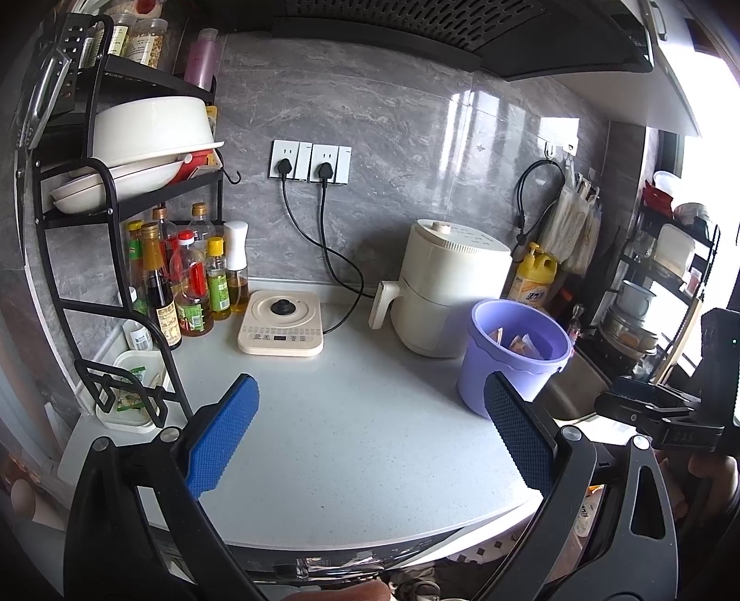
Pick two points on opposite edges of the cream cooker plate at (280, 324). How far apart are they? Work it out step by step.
Real span ≈ 17.0 cm
Edge pixels: (242, 322), (322, 325)
Span in pixels = √((322 − 242)² + (325 − 322)²) = 80 px
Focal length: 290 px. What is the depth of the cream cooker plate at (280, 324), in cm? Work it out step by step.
Distance from the camera = focal length × real span / span in pixels = 290 × 17.0 / 80 = 61.6 cm
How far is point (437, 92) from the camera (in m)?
0.528
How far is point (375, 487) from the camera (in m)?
0.324
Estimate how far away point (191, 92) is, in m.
0.326
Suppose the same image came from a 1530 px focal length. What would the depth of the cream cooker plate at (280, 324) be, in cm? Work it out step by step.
Distance from the camera = focal length × real span / span in pixels = 1530 × 17.0 / 80 = 325.1 cm
